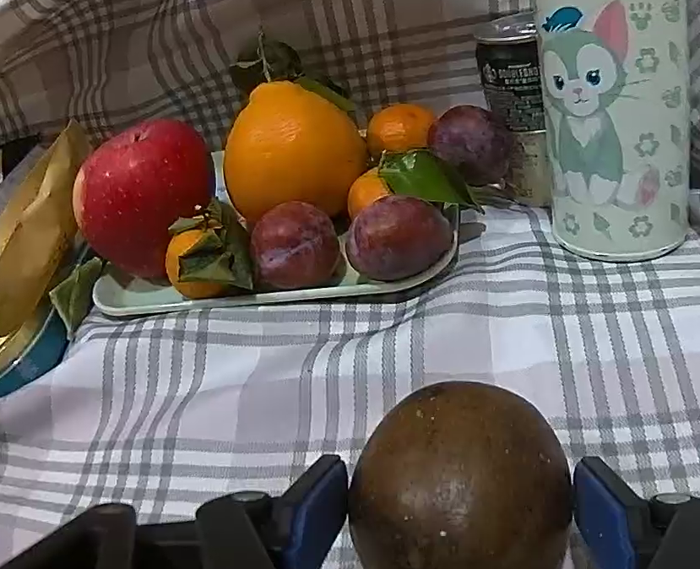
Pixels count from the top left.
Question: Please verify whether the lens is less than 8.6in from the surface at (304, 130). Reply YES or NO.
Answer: NO

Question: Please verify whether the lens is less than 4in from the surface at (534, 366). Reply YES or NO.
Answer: NO

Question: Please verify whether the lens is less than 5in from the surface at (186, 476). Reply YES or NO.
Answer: NO

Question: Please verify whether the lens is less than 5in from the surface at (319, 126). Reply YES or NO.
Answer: NO

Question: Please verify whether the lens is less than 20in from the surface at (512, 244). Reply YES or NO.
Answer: YES

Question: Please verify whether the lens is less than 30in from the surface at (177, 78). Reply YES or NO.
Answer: YES

